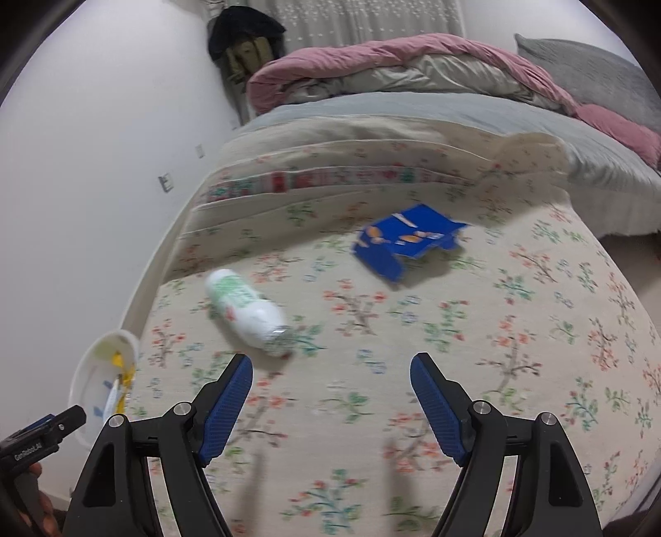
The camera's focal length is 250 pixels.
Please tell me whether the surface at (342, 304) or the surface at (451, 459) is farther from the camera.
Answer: the surface at (342, 304)
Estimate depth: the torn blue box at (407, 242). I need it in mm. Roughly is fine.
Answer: ~228 mm
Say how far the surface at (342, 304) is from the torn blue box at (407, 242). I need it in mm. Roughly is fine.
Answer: ~85 mm
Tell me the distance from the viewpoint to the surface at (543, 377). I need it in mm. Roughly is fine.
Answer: ~137 mm
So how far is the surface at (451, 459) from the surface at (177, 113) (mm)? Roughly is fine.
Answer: ~1732 mm
